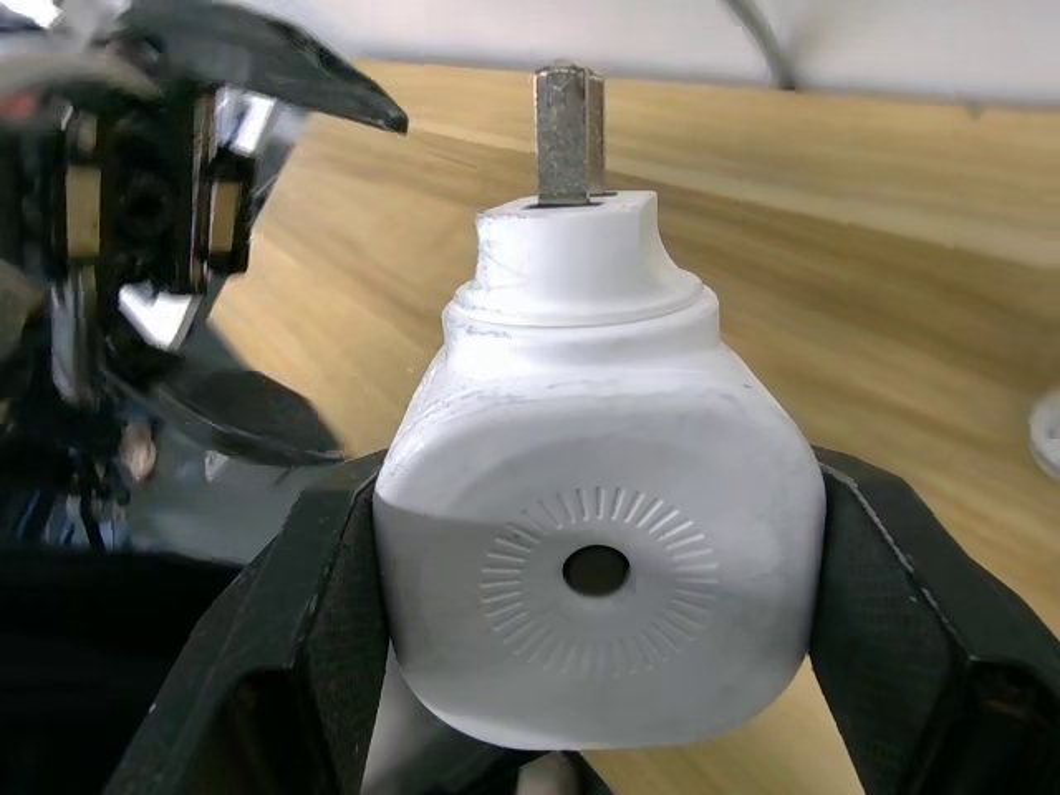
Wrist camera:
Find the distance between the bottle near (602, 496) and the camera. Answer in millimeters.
76 mm
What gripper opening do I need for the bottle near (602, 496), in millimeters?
53 mm
